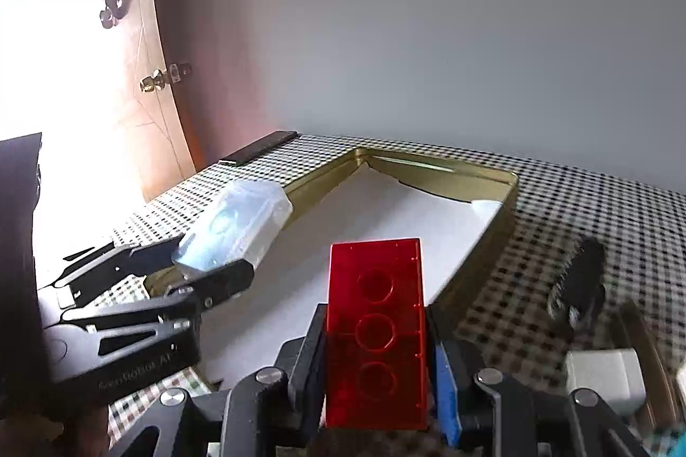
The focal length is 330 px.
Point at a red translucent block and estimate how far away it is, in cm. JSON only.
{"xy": [375, 331], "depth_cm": 9.2}
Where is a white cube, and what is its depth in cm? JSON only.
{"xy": [607, 376], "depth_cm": 12.9}
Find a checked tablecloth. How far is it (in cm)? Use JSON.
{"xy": [639, 235], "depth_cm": 24.5}
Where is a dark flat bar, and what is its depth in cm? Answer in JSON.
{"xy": [261, 148], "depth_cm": 56.6}
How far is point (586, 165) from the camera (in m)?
0.378
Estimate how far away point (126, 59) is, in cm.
73.8
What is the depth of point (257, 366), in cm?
18.5
